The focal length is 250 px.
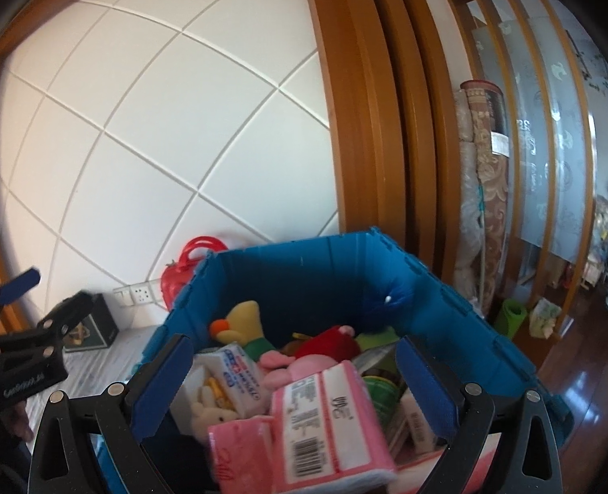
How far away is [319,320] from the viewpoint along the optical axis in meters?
0.61

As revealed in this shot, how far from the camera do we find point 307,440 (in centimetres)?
13.3

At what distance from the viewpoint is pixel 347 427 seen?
0.13m

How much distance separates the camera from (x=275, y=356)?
12.91 inches

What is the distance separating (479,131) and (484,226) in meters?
0.39

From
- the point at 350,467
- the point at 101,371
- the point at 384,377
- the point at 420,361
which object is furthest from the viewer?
the point at 101,371

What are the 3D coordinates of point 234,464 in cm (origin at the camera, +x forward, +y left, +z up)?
(12.5, 5.1, -16.1)

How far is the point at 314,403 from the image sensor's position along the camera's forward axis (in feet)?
0.54

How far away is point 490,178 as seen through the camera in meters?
0.77

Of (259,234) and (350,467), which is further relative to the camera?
(259,234)

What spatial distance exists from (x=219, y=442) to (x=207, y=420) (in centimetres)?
7.4

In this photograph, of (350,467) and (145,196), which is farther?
(145,196)

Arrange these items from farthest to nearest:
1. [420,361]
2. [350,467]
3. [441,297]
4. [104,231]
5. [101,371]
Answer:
1. [104,231]
2. [101,371]
3. [441,297]
4. [350,467]
5. [420,361]

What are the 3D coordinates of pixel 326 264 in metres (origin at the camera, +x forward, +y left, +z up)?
(0.580, -0.052, -0.041)

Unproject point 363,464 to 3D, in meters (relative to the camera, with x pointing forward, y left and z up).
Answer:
(0.103, -0.038, -0.130)

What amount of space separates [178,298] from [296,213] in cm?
52.7

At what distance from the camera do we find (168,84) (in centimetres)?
55.8

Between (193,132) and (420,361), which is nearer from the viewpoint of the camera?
(420,361)

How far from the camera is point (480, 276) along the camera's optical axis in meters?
0.88

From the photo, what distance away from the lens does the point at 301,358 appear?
0.28 metres

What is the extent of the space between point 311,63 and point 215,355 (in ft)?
2.79

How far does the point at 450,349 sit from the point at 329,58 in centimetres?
75.7

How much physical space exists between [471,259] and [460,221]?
0.597 ft
